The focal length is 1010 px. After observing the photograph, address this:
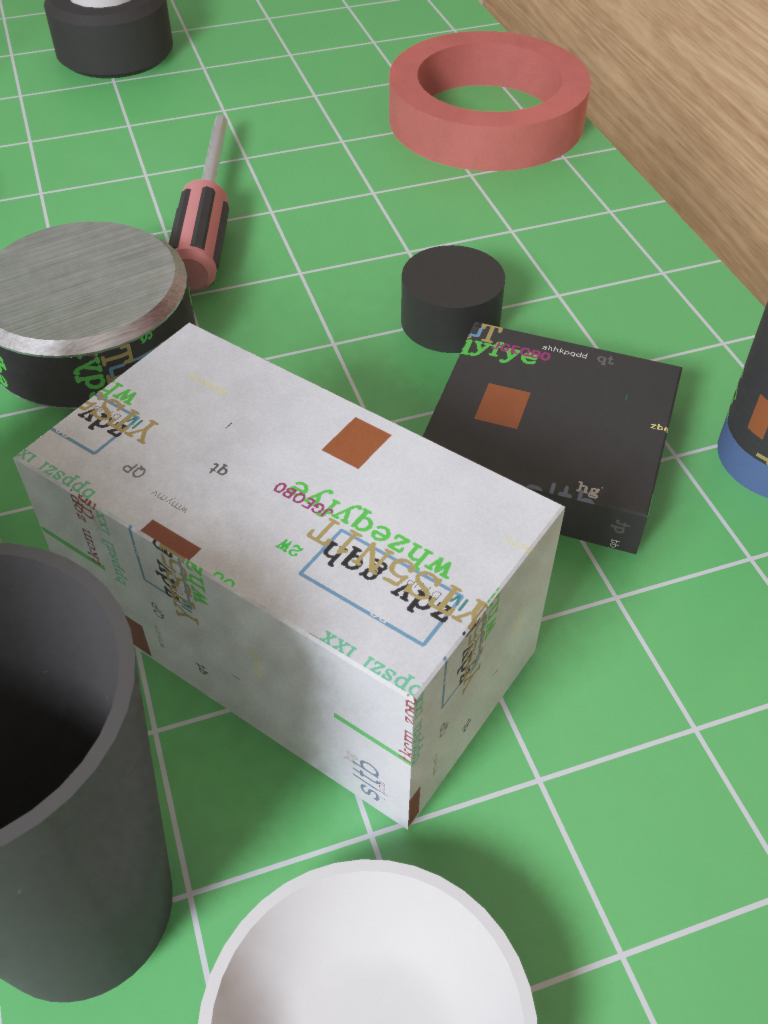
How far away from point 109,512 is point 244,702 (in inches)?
2.79

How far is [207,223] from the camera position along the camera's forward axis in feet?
1.456

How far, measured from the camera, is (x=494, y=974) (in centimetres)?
24.5

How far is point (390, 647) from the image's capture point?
240 mm

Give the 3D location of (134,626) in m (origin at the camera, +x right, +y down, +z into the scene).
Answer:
(-0.077, 0.035, 0.312)

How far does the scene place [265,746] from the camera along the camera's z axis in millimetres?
303

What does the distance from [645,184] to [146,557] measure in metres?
0.352

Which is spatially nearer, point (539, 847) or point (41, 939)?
point (41, 939)

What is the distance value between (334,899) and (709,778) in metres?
0.117

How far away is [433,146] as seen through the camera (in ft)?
1.681

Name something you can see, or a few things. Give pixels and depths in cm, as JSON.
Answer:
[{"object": "can", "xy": [85, 308], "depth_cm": 38.4}, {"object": "box", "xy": [562, 426], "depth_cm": 36.2}]

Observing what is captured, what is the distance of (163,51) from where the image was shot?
58.1 cm

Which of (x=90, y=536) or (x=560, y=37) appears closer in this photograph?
(x=90, y=536)

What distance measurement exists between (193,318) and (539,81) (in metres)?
0.266

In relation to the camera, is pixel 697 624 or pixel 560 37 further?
pixel 560 37

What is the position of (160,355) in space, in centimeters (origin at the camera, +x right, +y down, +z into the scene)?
(-6.9, -4.8, 30.9)

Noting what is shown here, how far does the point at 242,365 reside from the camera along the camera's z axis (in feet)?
1.005

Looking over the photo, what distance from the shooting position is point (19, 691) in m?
0.239
